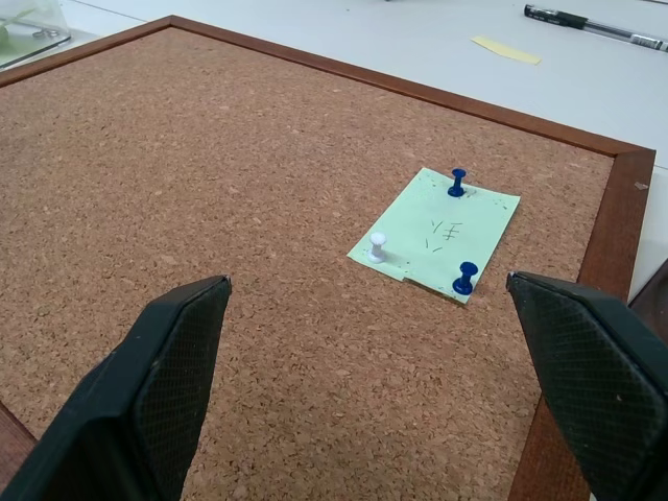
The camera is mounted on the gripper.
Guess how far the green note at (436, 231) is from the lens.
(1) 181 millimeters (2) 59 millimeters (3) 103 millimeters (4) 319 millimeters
(1)

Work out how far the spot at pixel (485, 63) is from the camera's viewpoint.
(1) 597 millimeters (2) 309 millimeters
(2)

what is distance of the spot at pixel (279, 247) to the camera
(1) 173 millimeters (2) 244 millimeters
(1)

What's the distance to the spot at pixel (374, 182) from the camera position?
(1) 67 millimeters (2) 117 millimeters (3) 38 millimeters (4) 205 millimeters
(4)

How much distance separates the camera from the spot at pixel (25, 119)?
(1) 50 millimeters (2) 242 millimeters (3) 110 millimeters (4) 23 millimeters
(2)

